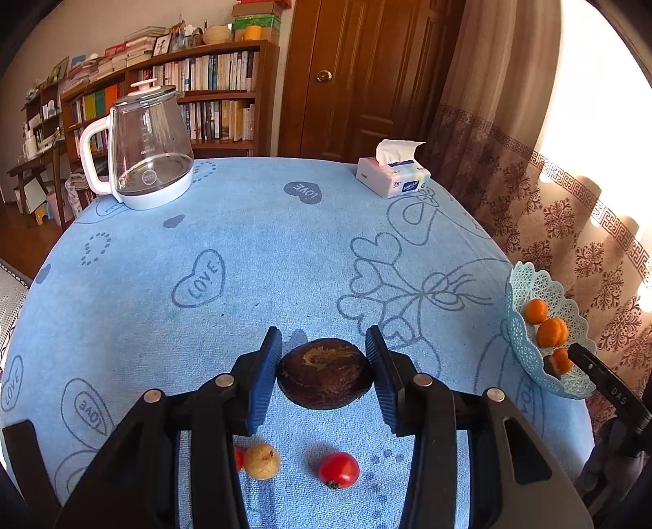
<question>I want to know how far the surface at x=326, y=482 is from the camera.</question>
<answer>Approx. 12.3 cm.</answer>
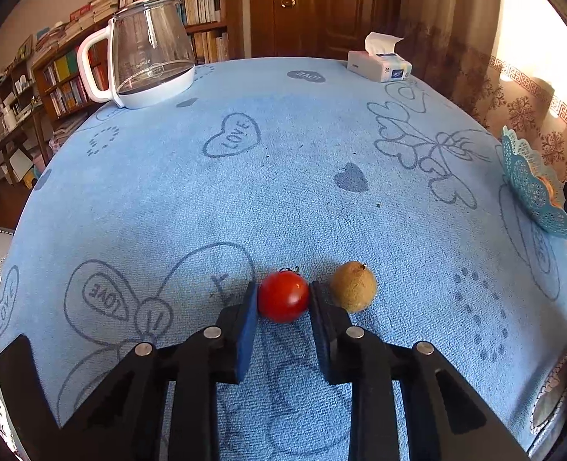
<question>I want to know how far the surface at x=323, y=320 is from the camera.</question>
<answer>Approx. 8.8 cm.</answer>
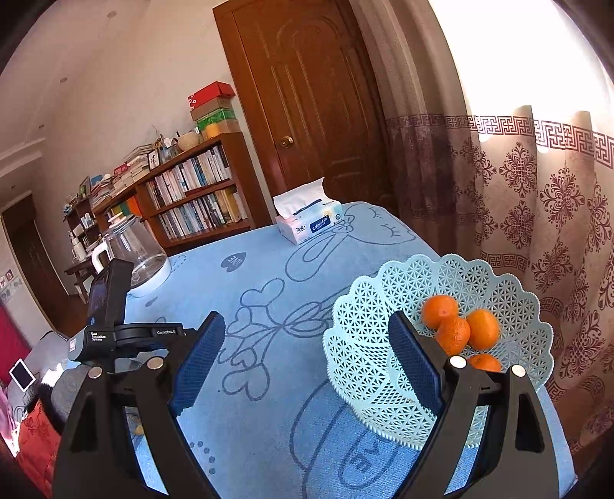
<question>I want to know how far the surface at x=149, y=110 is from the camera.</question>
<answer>Approx. 121.0 cm.</answer>
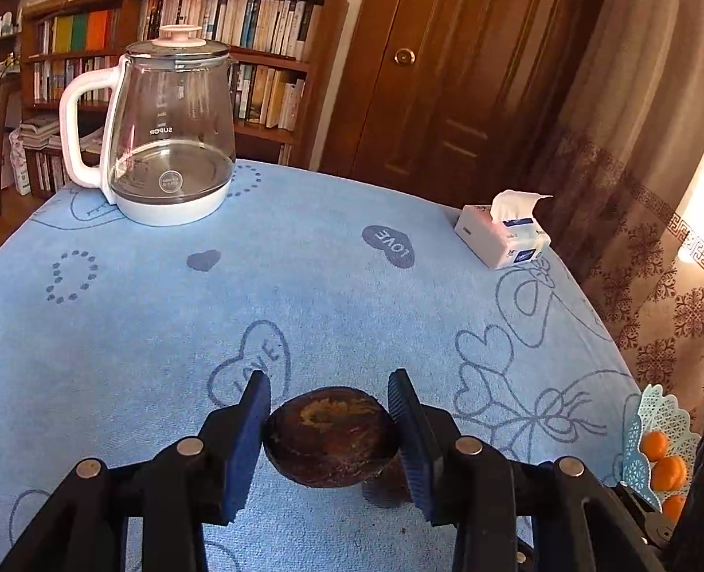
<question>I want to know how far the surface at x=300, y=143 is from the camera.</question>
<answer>Approx. 116.7 cm.</answer>
